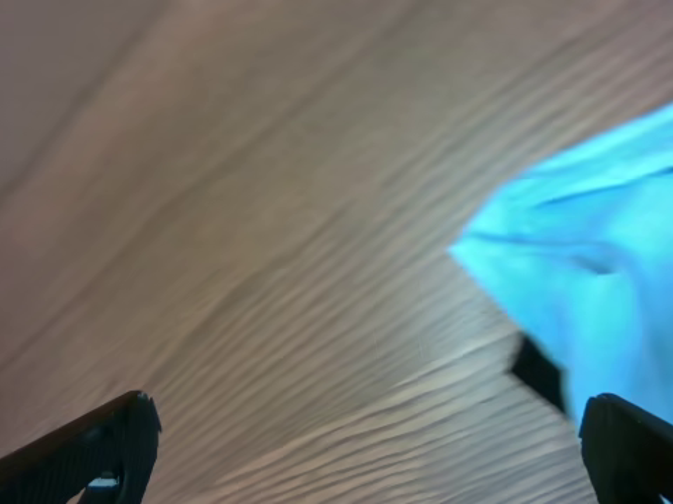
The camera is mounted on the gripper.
Input: What's the camera's distance to point (351, 420)?
Output: 30.0 cm
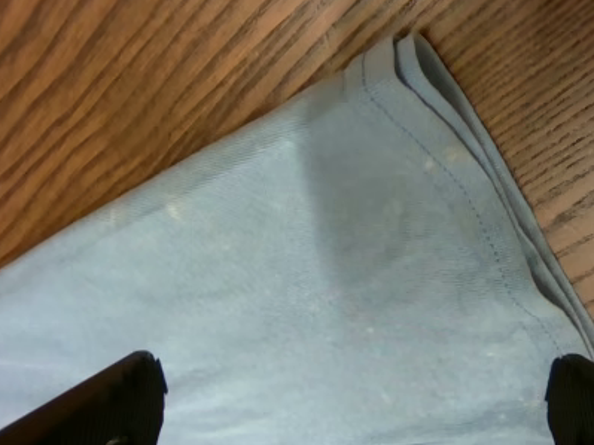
Input: What's the camera's distance to point (545, 60)?
Output: 12.2 cm
